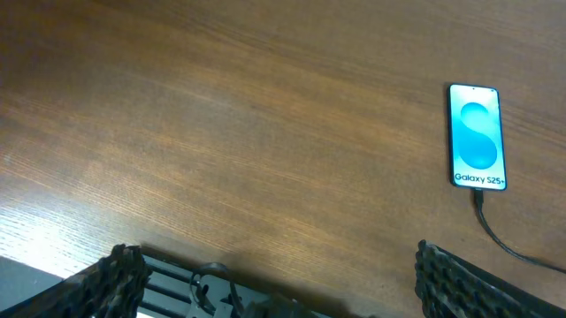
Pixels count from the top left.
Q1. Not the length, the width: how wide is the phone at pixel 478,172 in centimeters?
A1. 7.8

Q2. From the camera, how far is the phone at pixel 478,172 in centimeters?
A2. 39.9

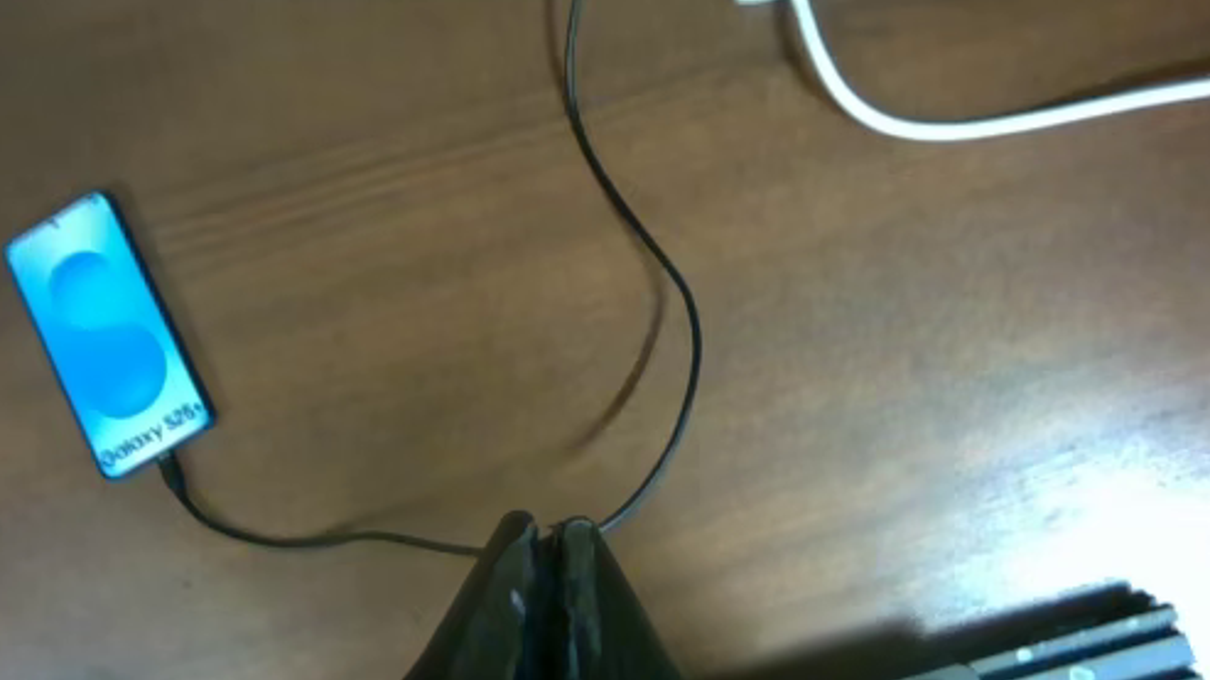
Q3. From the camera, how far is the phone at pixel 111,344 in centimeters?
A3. 46.1

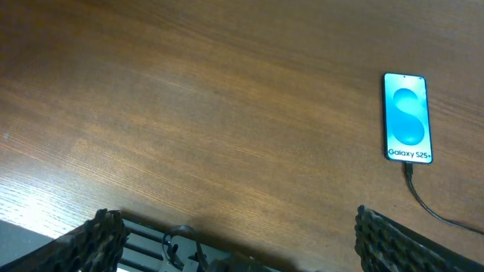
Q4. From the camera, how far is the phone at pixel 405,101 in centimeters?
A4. 42.0

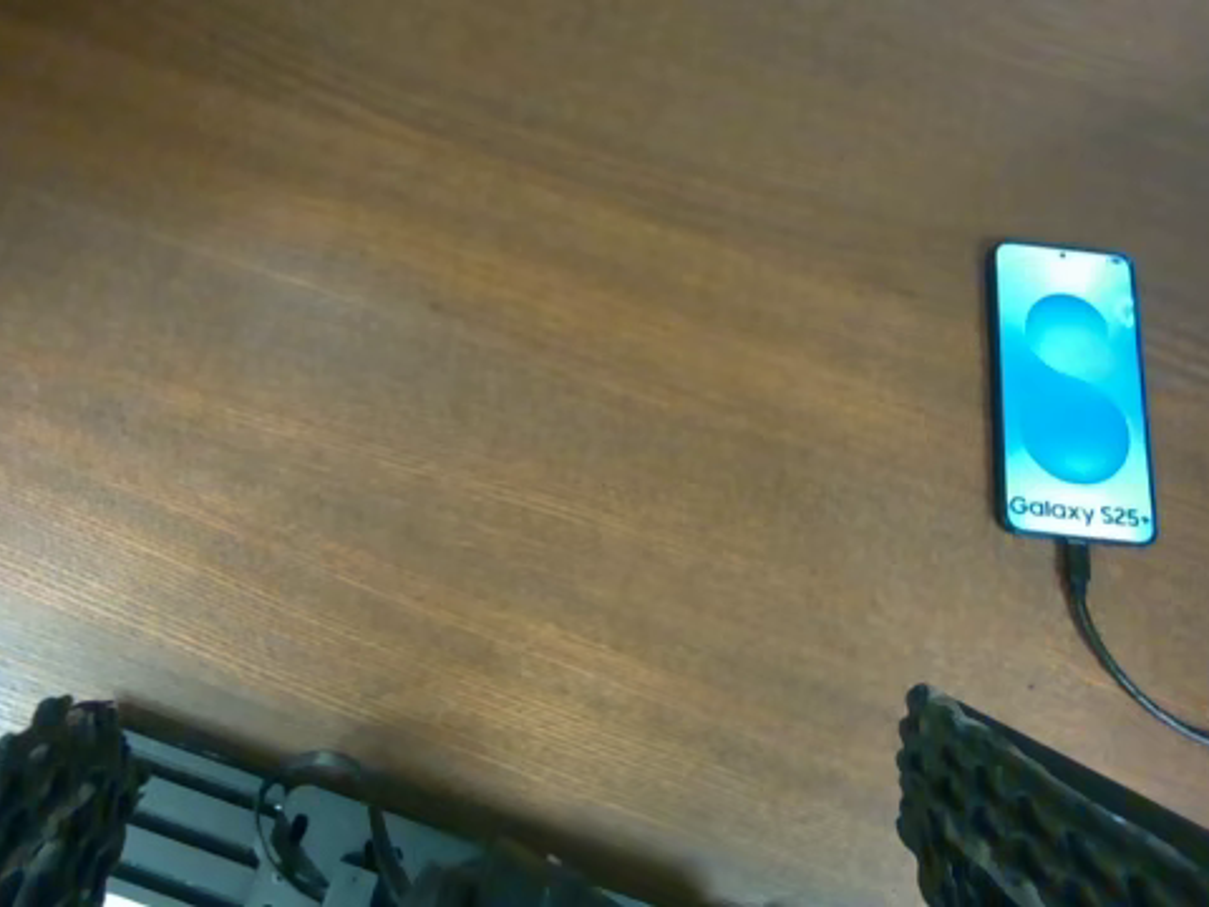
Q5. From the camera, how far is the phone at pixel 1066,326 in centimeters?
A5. 42.2

